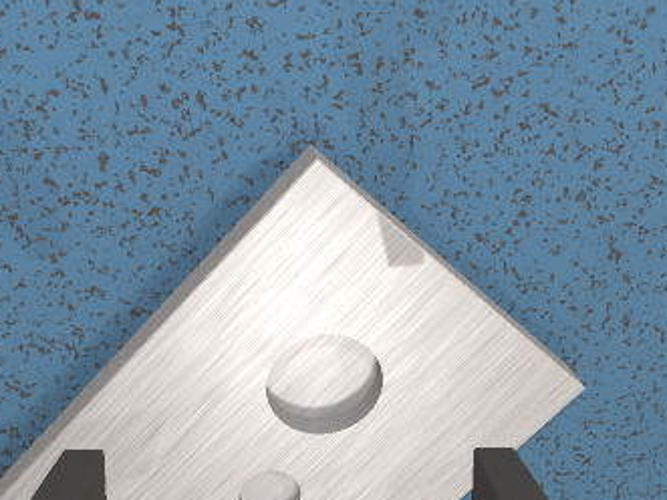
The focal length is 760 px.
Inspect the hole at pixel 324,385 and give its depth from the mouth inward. about 0.8 cm
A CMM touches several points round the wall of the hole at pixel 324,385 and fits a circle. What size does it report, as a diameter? about 3.3 cm
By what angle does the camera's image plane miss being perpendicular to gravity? about 27°
